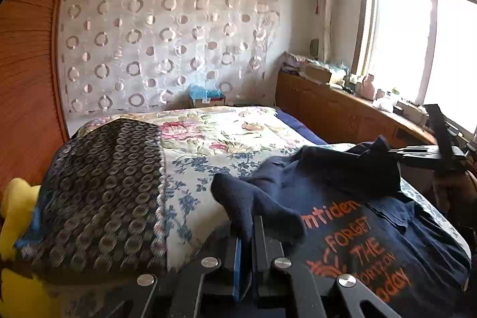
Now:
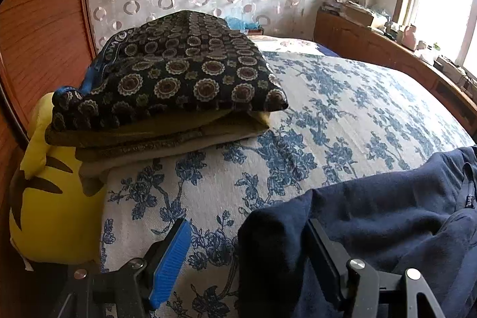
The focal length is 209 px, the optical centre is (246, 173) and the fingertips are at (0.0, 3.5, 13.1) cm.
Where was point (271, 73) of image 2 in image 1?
[156, 237]
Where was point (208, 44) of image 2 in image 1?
[122, 186]
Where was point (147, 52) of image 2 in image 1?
[77, 190]
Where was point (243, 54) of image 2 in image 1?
[136, 216]
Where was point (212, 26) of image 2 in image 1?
[136, 147]
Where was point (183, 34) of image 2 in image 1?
[105, 169]
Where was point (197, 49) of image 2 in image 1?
[112, 192]
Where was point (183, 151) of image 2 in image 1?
[107, 286]
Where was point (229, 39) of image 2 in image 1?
[140, 177]
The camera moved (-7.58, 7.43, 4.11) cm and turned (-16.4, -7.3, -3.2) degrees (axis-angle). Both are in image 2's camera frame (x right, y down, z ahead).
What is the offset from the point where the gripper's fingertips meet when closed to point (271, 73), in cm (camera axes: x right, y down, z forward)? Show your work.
Same point in image 1: (156, 237)
Lens distortion: too large to triangulate
Depth ≈ 13.6 cm
Right of the camera ≈ 1.8 cm
Down from the camera ≈ -7.1 cm
From the fingertips = (right, down, depth) − fingertips = (1.8, -7.1, 13.6) − (0.0, 3.5, 13.1) = (1.8, -10.6, 0.5) cm
If I closed now, would that point be between the fingertips? no
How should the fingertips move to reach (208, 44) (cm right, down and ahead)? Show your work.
Same point in image 1: (122, 186)
Lens distortion: too large to triangulate
Depth ≈ 17.6 cm
Right of the camera ≈ -3.8 cm
Down from the camera ≈ -12.7 cm
From the fingertips = (right, down, depth) − fingertips = (-3.8, -12.7, 17.6) − (0.0, 3.5, 13.1) = (-3.8, -16.2, 4.5) cm
If I closed now, would that point be between the fingertips? no
